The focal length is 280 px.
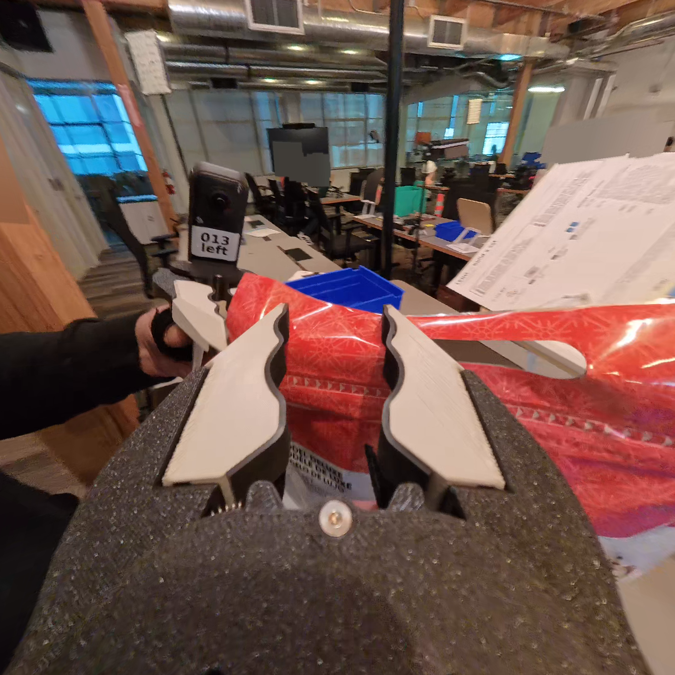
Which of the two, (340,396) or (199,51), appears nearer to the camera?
(340,396)

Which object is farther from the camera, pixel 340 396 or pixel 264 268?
pixel 264 268

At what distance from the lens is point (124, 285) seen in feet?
12.221

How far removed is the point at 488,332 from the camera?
0.126 m

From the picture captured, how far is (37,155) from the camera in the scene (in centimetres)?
367.8

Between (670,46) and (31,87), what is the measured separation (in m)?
9.936

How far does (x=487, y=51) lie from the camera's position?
15.753 feet

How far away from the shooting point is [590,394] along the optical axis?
0.376ft

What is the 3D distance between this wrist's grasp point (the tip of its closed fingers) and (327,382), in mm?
40

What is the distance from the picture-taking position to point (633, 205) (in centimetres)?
36.9

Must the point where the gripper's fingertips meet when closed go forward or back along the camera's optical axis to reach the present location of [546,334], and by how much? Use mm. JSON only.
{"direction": "back", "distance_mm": 33}

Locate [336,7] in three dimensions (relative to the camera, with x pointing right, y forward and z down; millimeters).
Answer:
(-18, 4103, -4781)

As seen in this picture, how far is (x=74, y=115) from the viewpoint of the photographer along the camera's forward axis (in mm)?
4627

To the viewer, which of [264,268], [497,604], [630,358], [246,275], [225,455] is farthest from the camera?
[264,268]

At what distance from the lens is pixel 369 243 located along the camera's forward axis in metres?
3.101

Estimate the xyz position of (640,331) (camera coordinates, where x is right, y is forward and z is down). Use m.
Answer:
(0.119, 0.112, -0.002)

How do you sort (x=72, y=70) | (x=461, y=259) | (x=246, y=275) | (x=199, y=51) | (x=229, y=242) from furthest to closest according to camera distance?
1. (x=199, y=51)
2. (x=72, y=70)
3. (x=461, y=259)
4. (x=229, y=242)
5. (x=246, y=275)

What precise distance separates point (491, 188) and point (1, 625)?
167.90 inches

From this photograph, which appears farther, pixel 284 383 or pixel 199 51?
pixel 199 51

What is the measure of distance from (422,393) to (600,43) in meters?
8.505

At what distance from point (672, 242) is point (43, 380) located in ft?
2.320

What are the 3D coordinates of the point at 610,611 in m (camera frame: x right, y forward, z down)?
(0.043, 0.044, 0.043)

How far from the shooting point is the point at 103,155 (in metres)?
4.990

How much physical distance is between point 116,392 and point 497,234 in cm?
60.6

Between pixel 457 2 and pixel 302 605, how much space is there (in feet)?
23.361

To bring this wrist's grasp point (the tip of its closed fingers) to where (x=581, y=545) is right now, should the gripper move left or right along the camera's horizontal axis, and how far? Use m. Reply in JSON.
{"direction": "right", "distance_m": 0.044}

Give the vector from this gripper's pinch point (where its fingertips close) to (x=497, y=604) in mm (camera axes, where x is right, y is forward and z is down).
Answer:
(23, -111, 54)
